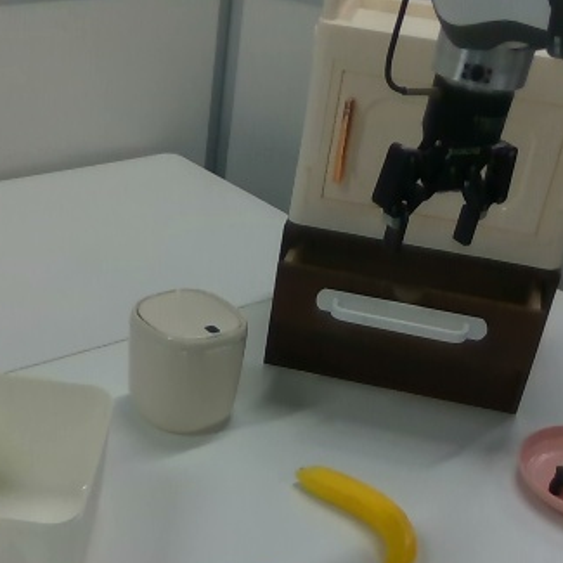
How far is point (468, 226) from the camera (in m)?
1.081
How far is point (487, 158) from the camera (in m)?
1.031
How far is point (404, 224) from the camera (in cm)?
103.0
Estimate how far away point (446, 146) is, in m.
0.996
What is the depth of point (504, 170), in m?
1.049
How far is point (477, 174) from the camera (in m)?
1.024
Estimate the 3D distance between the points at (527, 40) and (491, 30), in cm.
3.6
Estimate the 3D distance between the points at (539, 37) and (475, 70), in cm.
17.2
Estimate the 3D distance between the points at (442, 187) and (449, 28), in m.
0.217
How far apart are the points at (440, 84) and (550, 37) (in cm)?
23.2
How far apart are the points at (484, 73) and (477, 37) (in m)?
0.129
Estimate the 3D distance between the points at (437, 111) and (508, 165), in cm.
11.3
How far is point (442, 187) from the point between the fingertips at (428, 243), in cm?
6.7
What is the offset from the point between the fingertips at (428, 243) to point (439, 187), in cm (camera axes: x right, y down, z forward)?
-0.3, -4.4, -6.0
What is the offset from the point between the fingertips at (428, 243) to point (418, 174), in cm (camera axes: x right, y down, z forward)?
-2.0, -6.1, -4.2
